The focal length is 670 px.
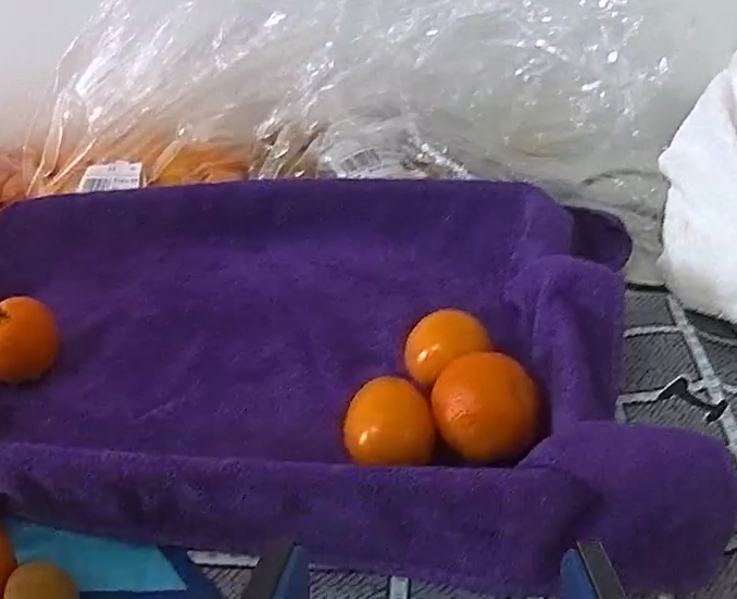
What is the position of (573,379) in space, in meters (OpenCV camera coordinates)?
(0.071, 0.027, 0.223)

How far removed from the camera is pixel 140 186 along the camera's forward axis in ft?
1.360

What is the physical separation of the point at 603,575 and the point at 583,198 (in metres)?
0.316

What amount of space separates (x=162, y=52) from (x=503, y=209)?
0.888ft

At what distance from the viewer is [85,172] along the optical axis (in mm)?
440

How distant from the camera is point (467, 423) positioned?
0.716 ft

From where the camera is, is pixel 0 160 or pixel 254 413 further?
pixel 0 160

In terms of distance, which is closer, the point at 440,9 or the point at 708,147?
the point at 708,147

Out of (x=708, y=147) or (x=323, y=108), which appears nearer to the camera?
(x=708, y=147)

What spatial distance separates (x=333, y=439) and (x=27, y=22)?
453 mm

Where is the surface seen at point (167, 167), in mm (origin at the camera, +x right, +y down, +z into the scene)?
(-130, -87, 418)

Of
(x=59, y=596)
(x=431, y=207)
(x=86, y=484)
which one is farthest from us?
(x=431, y=207)

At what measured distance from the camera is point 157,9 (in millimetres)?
413

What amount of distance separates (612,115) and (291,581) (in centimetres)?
39.5

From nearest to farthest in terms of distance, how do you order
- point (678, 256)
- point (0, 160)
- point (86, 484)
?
point (86, 484) < point (678, 256) < point (0, 160)

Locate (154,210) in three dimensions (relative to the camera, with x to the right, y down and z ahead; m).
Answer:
(-0.126, -0.055, 0.381)

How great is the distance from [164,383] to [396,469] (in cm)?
13.4

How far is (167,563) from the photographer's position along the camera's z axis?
0.697 feet

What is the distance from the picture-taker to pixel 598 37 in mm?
357

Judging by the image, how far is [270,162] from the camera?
1.334 feet

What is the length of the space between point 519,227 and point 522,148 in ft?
0.320

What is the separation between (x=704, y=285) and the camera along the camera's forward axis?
11.06 inches

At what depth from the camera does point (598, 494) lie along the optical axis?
180mm
